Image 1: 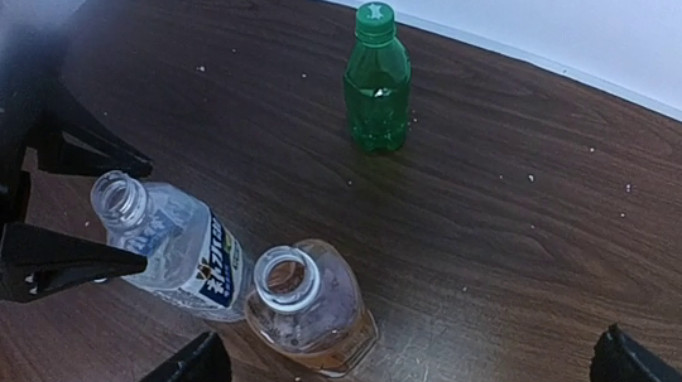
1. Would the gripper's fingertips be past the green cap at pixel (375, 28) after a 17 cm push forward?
no
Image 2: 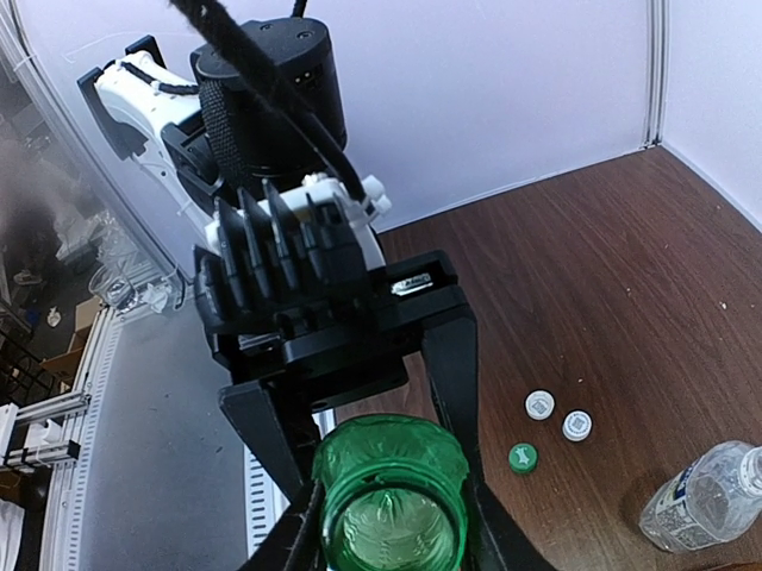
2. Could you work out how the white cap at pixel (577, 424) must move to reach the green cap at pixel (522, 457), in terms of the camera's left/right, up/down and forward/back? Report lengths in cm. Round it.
6 left, 3 down, 0 back
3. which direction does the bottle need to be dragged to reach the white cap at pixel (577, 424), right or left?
right
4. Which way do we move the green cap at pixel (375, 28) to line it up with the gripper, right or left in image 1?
right
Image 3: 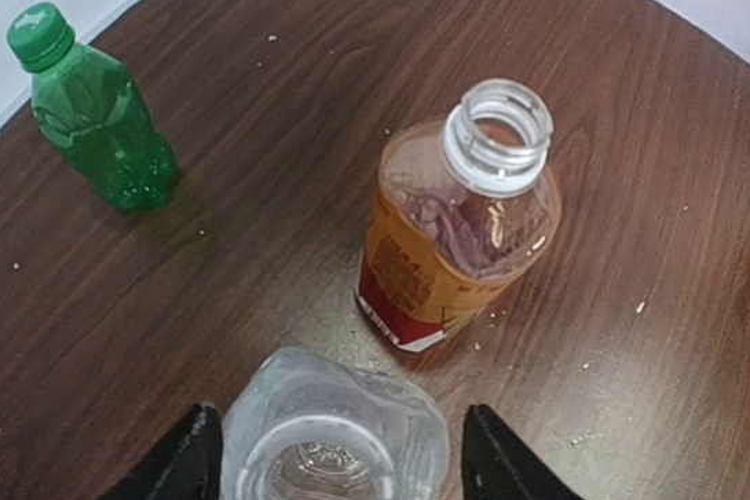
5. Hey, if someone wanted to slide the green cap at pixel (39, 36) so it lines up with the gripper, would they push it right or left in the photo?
right
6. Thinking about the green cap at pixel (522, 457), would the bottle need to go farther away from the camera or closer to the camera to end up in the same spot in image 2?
farther
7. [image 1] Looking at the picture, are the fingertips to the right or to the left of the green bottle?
right
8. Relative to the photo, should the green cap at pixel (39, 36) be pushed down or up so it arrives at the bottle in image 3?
down
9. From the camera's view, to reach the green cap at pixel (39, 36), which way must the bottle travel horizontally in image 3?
left
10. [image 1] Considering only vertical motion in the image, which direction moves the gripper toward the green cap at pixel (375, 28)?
up
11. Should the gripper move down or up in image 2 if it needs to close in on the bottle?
up
